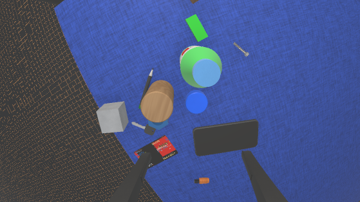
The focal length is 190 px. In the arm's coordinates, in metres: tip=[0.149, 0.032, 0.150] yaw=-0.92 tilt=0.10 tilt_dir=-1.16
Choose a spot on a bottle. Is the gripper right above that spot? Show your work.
Bottle: at (202, 69)
Where the gripper would land: (184, 85)
Gap right in the image: about 0.016 m
Gap up in the image: about 0.053 m
Image right, in the arm's axes = (cos(yaw), sin(yaw)) = (cos(-0.92), sin(-0.92)) = (0.606, -0.796)
Image up, in the arm's axes = (-sin(yaw), cos(yaw)) = (0.796, 0.606)
Move = gap right * image right + gap up * image up = 0.016 * (0.606, -0.796) + 0.053 * (0.796, 0.606) = (0.052, 0.019) m
Target = tip + move = (0.149, 0.032) + (0.052, 0.019) = (0.201, 0.051) m
Length of the move = sqrt(0.052^2 + 0.019^2) = 0.055 m
Lined up (within 0.02 m)? 0.055 >= 0.02, so no
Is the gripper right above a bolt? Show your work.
Bolt: at (241, 49)
Where the gripper would land: (184, 85)
Gap right in the image: about 0.111 m
Gap up in the image: about 0.068 m
Image right, in the arm's axes = (cos(yaw), sin(yaw)) = (cos(-0.92), sin(-0.92)) = (0.606, -0.796)
Image up, in the arm's axes = (-sin(yaw), cos(yaw)) = (0.796, 0.606)
Move = gap right * image right + gap up * image up = 0.111 * (0.606, -0.796) + 0.068 * (0.796, 0.606) = (0.121, -0.047) m
Target = tip + move = (0.149, 0.032) + (0.121, -0.047) = (0.270, -0.015) m
Length of the move = sqrt(0.121^2 + (-0.047)^2) = 0.130 m
Lined up (within 0.02 m)? 0.130 >= 0.02, so no
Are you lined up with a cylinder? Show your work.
Cylinder: at (195, 102)
Where the gripper would land: (184, 85)
Gap right in the image: about 0.020 m
Gap up in the image: about -0.028 m
Image right, in the arm's axes = (cos(yaw), sin(yaw)) = (cos(-0.92), sin(-0.92)) = (0.606, -0.796)
Image up, in the arm's axes = (-sin(yaw), cos(yaw)) = (0.796, 0.606)
Move = gap right * image right + gap up * image up = 0.020 * (0.606, -0.796) + (-0.028) * (0.796, 0.606) = (-0.010, -0.033) m
Target = tip + move = (0.149, 0.032) + (-0.010, -0.033) = (0.139, -0.001) m
Length of the move = sqrt((-0.010)^2 + (-0.033)^2) = 0.034 m
Lined up (within 0.02 m)? 0.034 >= 0.02, so no
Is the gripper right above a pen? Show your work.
Pen: at (146, 86)
Where the gripper would land: (184, 85)
Gap right in the image: about -0.072 m
Gap up in the image: about 0.005 m
Image right, in the arm's axes = (cos(yaw), sin(yaw)) = (cos(-0.92), sin(-0.92)) = (0.606, -0.796)
Image up, in the arm's axes = (-sin(yaw), cos(yaw)) = (0.796, 0.606)
Move = gap right * image right + gap up * image up = -0.072 * (0.606, -0.796) + 0.005 * (0.796, 0.606) = (-0.040, 0.060) m
Target = tip + move = (0.149, 0.032) + (-0.040, 0.060) = (0.109, 0.092) m
Length of the move = sqrt((-0.040)^2 + 0.060^2) = 0.072 m
Lined up (within 0.02 m)? 0.072 >= 0.02, so no
